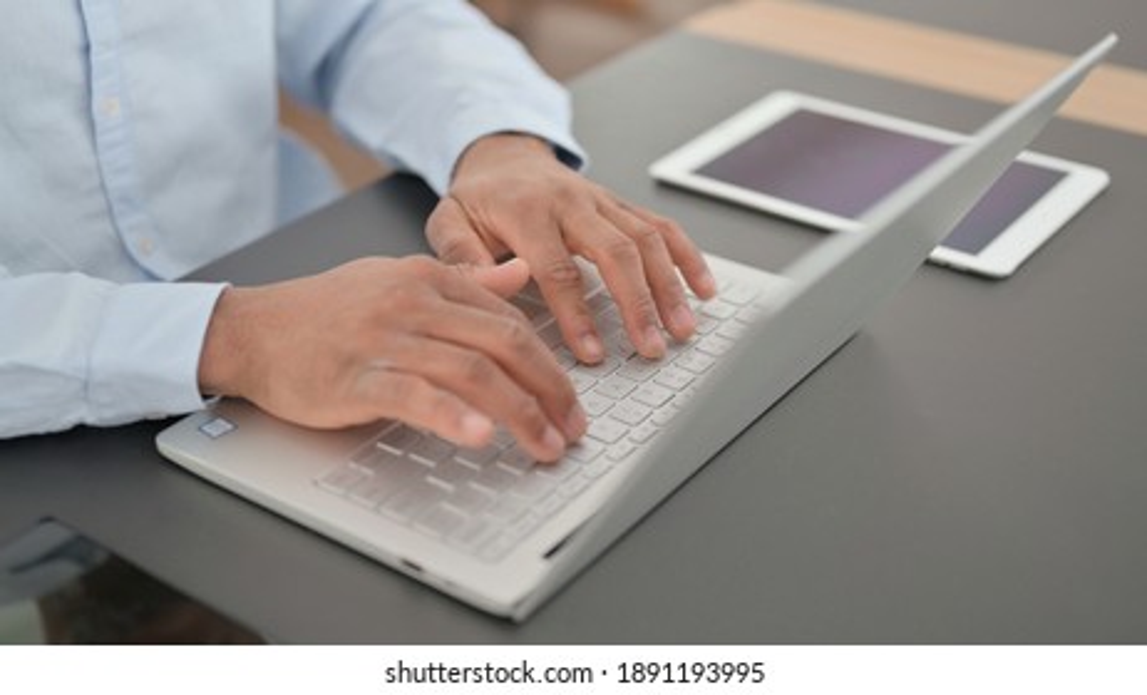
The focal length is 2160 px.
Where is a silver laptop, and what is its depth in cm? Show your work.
Position in the image: (626, 400)
Edges: (328, 534), (1111, 43)
Span in pixels = sqrt((1111 - 328)^2 + (534 - 43)^2) = 924 px
True span ≈ 36.5 cm
Distance from the camera = focal length * true span / span in pixels = 2160 * 36.5 / 924 = 85.3 cm
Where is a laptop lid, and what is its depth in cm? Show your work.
Position in the image: (818, 313)
Edges: (515, 611), (1111, 35)
Span in pixels = sqrt((1111 - 515)^2 + (611 - 35)^2) = 829 px
True span ≈ 32.2 cm
Distance from the camera = focal length * true span / span in pixels = 2160 * 32.2 / 829 = 83.9 cm
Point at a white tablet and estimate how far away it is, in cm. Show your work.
Position in the image: (865, 172)
Edges: (656, 162), (1073, 212)
Span in pixels = sqrt((1073 - 656)^2 + (212 - 162)^2) = 420 px
True span ≈ 21.8 cm
Distance from the camera = focal length * true span / span in pixels = 2160 * 21.8 / 420 = 112.1 cm
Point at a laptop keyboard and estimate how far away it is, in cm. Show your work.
Position in the image: (505, 470)
Edges: (381, 515), (758, 291)
Span in pixels = sqrt((758 - 381)^2 + (515 - 291)^2) = 439 px
True span ≈ 17.6 cm
Distance from the camera = focal length * true span / span in pixels = 2160 * 17.6 / 439 = 86.6 cm
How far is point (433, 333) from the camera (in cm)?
88.2
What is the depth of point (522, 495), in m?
0.848
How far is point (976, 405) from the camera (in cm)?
93.1
